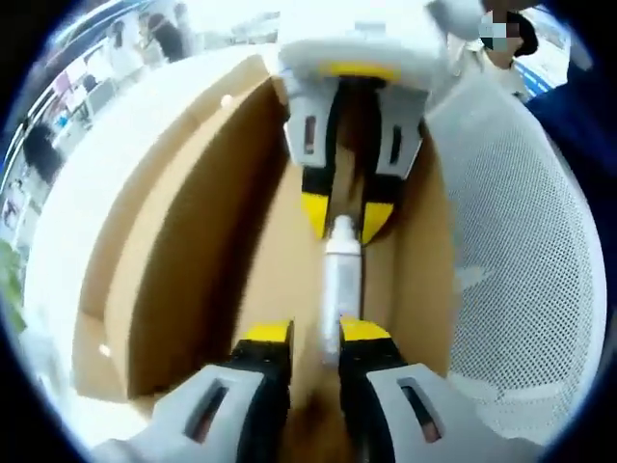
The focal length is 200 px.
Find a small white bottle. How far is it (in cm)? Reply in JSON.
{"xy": [341, 301], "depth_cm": 13.2}
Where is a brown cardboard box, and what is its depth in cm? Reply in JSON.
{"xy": [213, 253], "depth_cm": 14.4}
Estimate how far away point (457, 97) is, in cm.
21.4
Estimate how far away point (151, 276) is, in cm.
8.2
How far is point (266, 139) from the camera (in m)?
0.196
